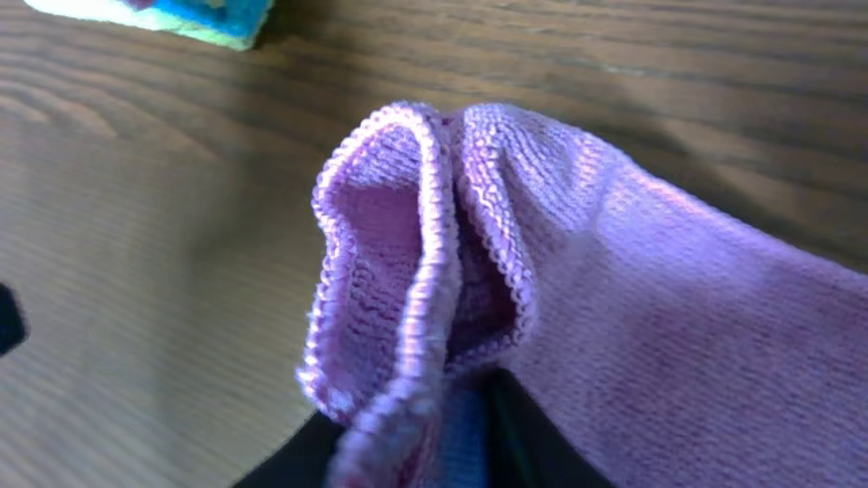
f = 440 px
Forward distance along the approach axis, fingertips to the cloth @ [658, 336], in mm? 33
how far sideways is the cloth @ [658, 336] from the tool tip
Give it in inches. right: 3
